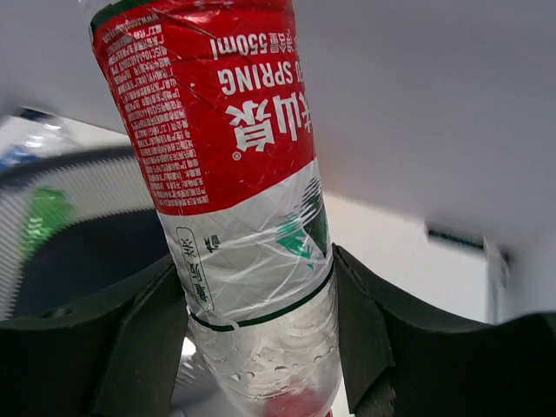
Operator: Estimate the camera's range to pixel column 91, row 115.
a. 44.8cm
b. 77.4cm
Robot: b
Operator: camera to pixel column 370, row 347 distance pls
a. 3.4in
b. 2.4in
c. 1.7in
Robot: a
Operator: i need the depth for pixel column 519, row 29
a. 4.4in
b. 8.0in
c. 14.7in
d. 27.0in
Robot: c
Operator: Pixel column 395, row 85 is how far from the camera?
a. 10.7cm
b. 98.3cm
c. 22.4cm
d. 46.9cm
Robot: d
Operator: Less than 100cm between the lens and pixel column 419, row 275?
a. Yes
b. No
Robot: a
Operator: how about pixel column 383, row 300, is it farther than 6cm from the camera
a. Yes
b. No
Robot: a
